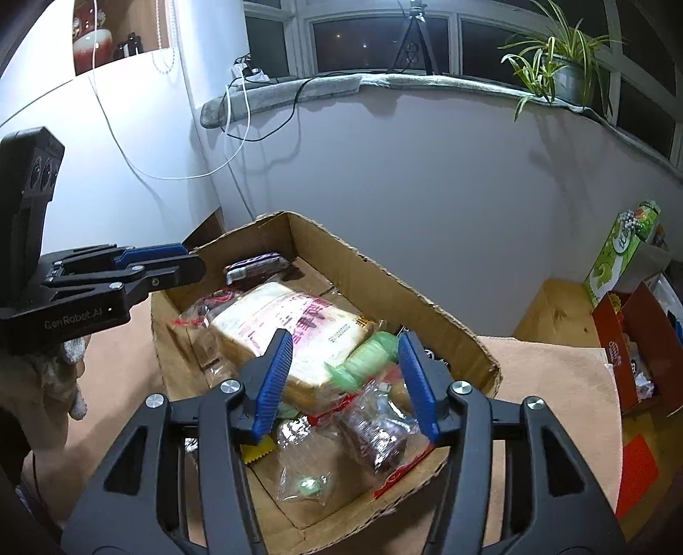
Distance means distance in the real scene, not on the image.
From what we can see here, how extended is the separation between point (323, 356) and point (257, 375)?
0.074 meters

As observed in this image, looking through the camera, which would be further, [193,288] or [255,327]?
[193,288]

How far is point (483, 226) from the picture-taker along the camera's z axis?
52.9cm

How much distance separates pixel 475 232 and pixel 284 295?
50.2 cm

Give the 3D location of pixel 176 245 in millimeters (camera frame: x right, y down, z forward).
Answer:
(-127, -18, 170)

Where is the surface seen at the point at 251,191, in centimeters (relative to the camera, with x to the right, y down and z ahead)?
(-24.9, -21.1, 66.3)

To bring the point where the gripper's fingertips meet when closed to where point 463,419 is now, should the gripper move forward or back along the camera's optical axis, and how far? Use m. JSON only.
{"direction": "back", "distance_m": 0.067}

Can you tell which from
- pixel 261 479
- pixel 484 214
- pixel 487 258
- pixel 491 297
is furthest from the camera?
pixel 491 297

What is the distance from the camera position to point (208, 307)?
20.9cm

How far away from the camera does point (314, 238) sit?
25.4 centimetres

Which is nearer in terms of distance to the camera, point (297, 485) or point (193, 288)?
point (297, 485)

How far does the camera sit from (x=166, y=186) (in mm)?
519

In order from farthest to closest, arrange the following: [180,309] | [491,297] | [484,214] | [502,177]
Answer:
[491,297], [484,214], [502,177], [180,309]

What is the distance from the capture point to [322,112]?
1.552ft

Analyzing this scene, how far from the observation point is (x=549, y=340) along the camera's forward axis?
1.524 ft

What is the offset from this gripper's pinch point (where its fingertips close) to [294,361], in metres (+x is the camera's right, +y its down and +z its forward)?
(-0.031, 0.019, 0.022)

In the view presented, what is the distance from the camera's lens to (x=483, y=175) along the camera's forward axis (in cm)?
45.7

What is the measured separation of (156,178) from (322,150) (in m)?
0.406

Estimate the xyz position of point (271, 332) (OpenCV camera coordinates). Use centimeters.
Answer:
(-4.8, 4.2, 16.7)

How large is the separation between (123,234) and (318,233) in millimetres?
496

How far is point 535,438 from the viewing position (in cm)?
4.8

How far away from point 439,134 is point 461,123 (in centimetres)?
5.2

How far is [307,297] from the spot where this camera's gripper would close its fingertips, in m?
0.078

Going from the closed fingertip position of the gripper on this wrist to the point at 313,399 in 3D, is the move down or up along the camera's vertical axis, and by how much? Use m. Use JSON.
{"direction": "down", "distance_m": 0.042}

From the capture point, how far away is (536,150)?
0.378 meters

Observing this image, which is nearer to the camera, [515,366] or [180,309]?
[515,366]

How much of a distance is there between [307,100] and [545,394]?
23.45 inches
